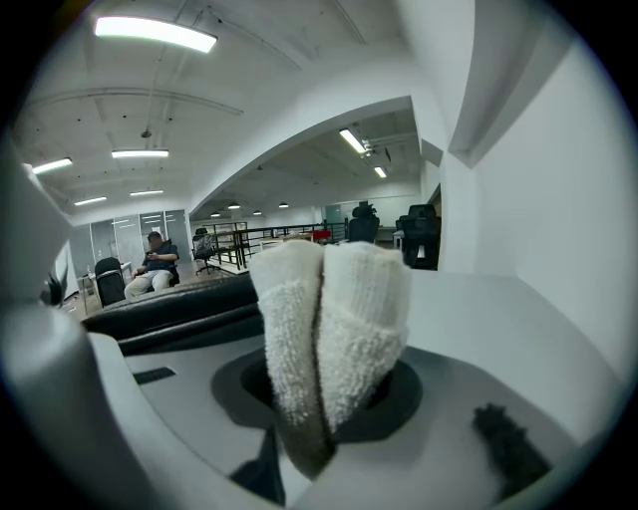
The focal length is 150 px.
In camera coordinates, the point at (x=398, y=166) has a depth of 4.57 metres.
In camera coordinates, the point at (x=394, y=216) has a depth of 5.05 metres.
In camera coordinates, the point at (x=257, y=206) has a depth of 5.23 metres.
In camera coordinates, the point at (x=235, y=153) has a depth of 2.40 metres.
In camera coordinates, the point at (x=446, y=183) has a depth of 0.87 metres.
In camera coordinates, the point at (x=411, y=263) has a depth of 1.80 metres.
